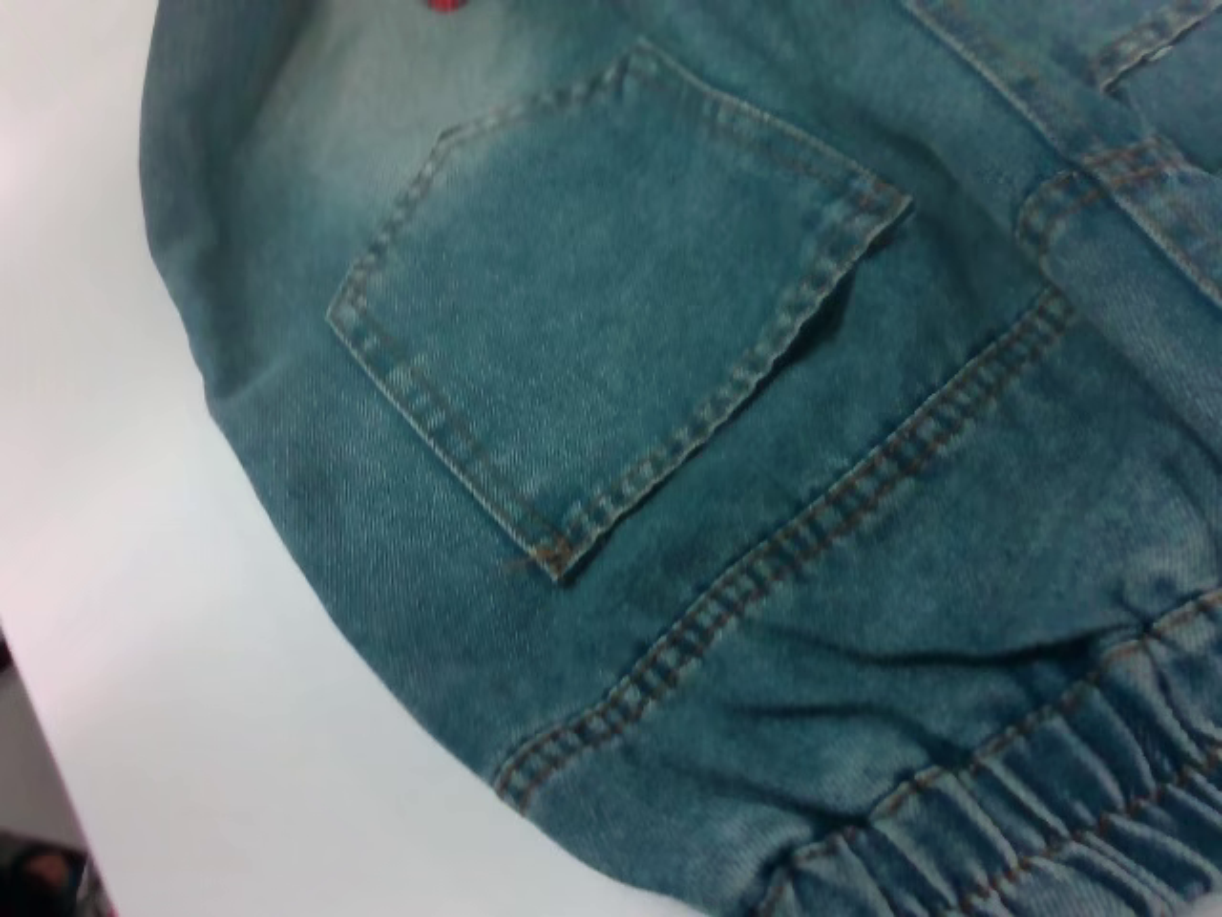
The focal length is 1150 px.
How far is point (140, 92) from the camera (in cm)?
39.1
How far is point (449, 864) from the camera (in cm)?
24.3
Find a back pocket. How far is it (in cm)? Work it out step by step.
Location: (604, 256)
Edge pixels: (424, 438), (752, 110)
Apparent span = √((752 − 424)² + (438 − 110)²) = 464 px
Real span ≈ 12.0 cm
Depth = focal length × real span ÷ apparent span = 1150 × 12.0 ÷ 464 = 29.7 cm
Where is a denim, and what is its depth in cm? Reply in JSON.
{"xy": [715, 383], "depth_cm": 26.9}
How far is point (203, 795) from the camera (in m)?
0.270
